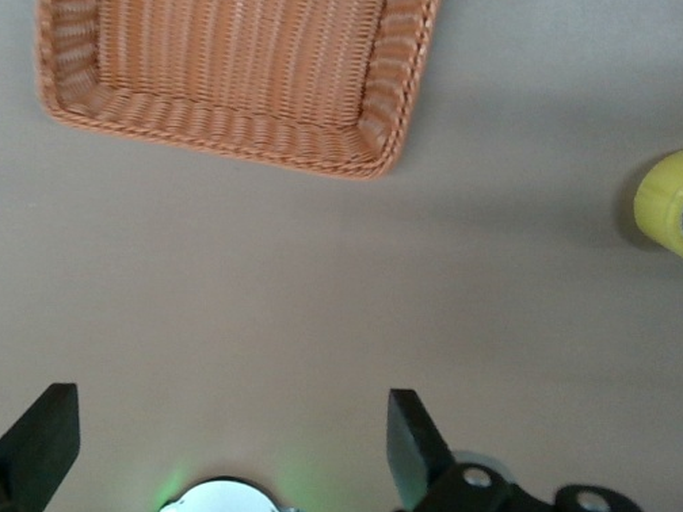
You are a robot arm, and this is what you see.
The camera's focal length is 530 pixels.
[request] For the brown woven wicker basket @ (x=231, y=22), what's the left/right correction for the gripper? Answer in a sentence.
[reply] To line the gripper up with the brown woven wicker basket @ (x=231, y=22), it needs to move 2.5 cm to the left.
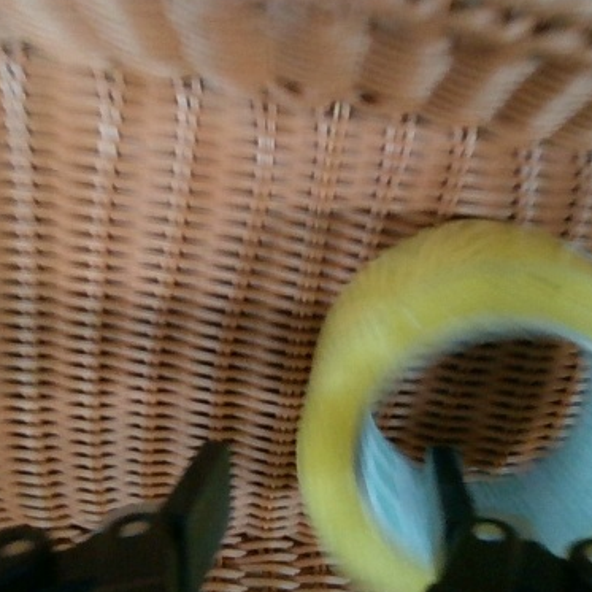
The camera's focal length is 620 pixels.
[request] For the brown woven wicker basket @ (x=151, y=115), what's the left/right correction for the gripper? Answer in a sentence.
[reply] To line the gripper up with the brown woven wicker basket @ (x=151, y=115), it needs to move 5.3 cm to the left.
